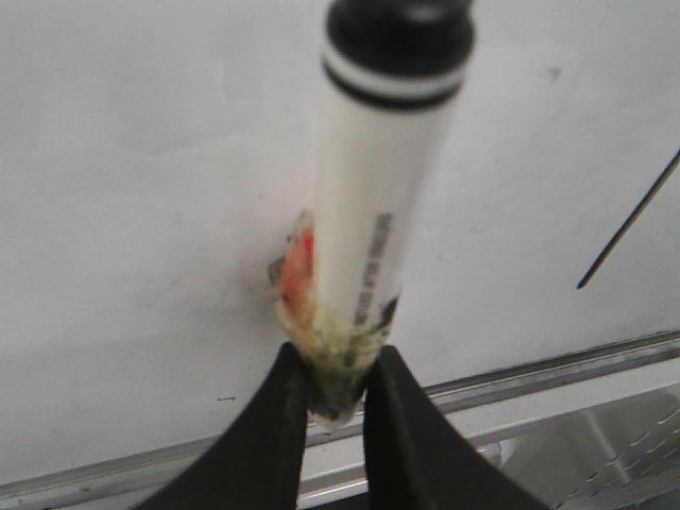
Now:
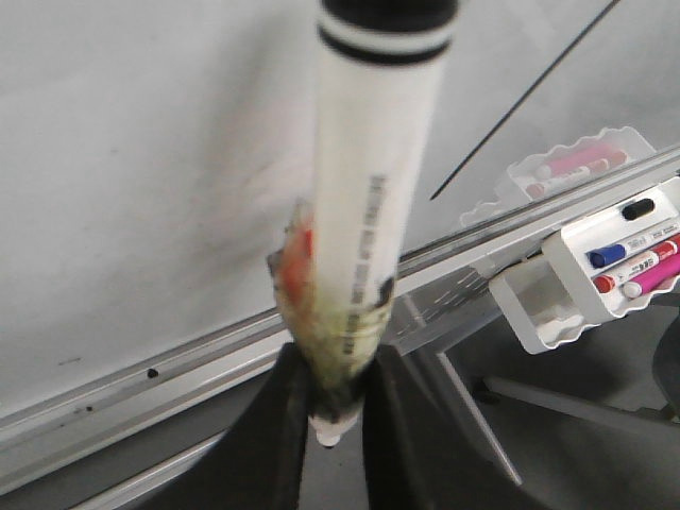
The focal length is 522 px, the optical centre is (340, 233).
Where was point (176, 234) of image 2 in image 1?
hidden
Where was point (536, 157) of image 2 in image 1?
out of view
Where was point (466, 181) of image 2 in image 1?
[620, 272]
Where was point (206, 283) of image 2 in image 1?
hidden
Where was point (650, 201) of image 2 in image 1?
out of view
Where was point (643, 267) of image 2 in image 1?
out of view
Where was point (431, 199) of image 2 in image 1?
[579, 287]
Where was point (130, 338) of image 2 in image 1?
hidden
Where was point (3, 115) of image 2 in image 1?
[184, 158]
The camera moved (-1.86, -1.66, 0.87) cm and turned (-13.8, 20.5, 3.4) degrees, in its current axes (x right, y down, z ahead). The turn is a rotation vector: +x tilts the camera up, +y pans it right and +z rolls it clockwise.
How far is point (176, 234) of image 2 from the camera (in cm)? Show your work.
Match in image 1: hidden, so can't triangulate
Depth: about 10.9 cm
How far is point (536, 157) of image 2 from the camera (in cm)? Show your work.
Match in image 1: out of view, so can't triangulate
Depth: about 19.3 cm
